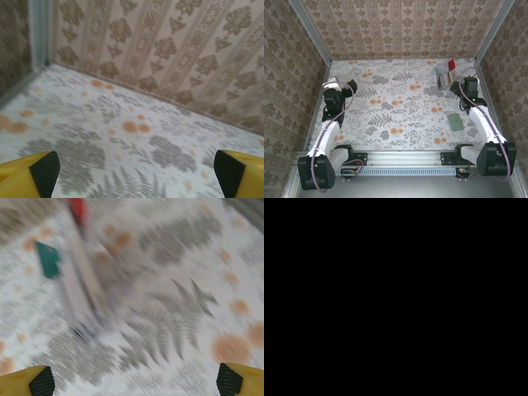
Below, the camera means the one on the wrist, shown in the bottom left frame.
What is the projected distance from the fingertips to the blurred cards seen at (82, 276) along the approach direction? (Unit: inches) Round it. About 5 inches.
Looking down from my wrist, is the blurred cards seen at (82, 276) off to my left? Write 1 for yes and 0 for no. 1
